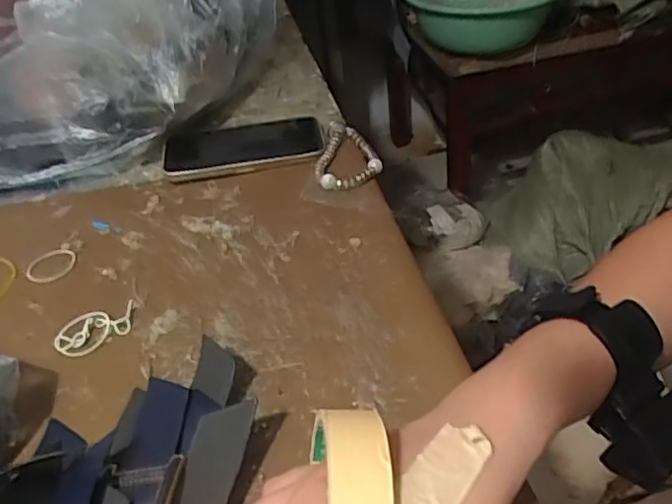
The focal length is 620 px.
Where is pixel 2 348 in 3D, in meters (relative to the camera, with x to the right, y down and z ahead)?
(-0.244, 0.071, 0.461)

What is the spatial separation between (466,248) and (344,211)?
85.7cm

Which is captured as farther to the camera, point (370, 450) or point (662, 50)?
point (662, 50)

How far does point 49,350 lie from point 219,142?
299mm

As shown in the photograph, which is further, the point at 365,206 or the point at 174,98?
the point at 174,98

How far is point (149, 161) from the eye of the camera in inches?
25.32

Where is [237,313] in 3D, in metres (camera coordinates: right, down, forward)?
(-0.072, 0.045, 0.454)

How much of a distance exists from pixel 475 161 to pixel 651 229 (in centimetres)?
111.8

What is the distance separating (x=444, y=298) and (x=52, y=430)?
35.36 inches

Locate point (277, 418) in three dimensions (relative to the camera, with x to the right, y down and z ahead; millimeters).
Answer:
(-35, 102, 379)

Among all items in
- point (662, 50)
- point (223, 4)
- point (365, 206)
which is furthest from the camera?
point (662, 50)

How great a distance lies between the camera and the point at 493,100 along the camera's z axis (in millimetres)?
1324

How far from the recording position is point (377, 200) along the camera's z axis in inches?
21.51

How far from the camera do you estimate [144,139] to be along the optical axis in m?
0.60

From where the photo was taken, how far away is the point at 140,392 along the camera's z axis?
0.39 metres

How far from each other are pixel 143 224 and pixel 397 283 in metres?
0.24

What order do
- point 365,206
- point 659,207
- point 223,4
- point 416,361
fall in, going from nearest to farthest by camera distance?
point 416,361
point 365,206
point 223,4
point 659,207

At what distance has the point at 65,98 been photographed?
0.59 m

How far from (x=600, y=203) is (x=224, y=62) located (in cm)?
80.4

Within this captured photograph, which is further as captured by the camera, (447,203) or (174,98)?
(447,203)

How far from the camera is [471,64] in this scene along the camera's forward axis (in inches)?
48.34

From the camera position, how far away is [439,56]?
1.18 meters

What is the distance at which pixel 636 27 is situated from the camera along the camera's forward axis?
1.26 metres
